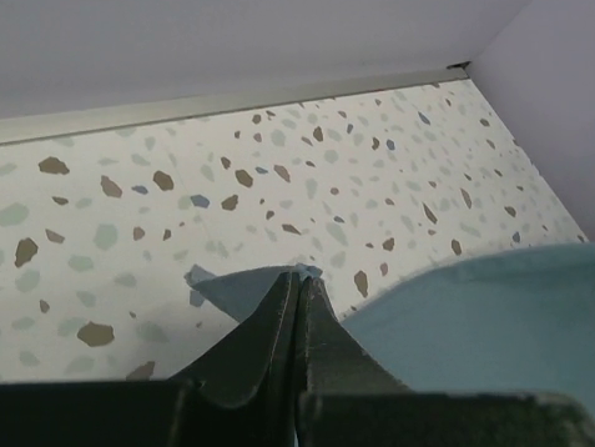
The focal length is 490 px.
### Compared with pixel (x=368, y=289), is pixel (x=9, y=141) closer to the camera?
Yep.

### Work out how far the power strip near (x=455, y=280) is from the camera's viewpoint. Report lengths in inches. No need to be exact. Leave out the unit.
No power strip in this image.

